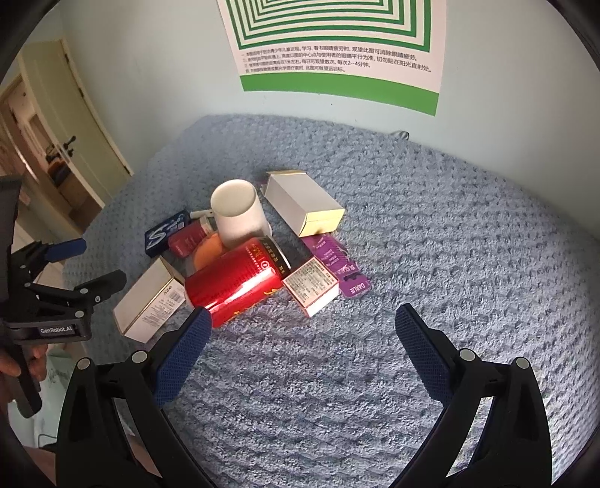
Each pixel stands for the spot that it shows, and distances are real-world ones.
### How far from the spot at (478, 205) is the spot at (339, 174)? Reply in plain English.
About 24.7 cm.

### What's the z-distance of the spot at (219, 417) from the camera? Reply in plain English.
19.2 cm from the camera.

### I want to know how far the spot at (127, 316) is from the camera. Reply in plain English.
The camera is 21.7 cm from the spot at (127, 316).

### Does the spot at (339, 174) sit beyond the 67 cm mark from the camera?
Nope.

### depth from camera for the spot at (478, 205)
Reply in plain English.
30.0 cm.

